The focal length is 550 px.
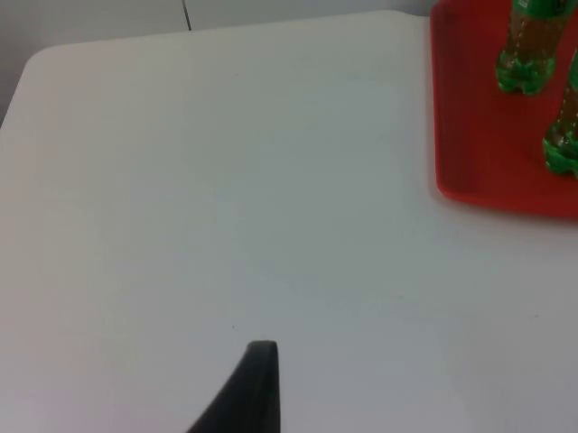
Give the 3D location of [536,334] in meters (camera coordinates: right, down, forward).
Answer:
(0.187, 0.083, 0.429)

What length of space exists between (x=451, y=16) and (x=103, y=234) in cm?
50.5

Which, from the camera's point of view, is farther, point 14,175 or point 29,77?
point 29,77

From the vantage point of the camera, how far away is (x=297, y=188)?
1.788 feet

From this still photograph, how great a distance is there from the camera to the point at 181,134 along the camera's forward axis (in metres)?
0.61

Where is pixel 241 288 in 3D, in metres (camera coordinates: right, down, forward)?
(-0.044, 0.053, 0.474)

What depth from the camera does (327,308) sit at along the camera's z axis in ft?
1.50

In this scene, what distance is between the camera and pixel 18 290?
48.9cm

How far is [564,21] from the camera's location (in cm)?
54.0

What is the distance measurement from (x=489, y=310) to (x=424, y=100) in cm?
26.9

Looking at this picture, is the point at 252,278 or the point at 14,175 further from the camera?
the point at 14,175

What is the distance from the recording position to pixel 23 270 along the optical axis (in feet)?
1.65

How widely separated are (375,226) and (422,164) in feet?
0.31

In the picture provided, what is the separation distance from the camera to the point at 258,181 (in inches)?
21.82

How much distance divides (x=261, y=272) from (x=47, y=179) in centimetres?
26.0

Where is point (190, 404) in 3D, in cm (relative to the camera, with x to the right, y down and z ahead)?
(-7.6, 13.2, 41.2)

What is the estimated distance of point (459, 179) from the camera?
1.747ft

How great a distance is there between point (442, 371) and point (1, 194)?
457 millimetres

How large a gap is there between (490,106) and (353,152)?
0.527ft

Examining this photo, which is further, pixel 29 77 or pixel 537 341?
pixel 29 77

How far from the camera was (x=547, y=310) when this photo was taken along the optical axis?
441 mm

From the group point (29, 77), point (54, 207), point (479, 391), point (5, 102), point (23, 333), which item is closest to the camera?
point (479, 391)

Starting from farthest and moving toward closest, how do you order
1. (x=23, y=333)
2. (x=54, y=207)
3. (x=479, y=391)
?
(x=54, y=207), (x=23, y=333), (x=479, y=391)
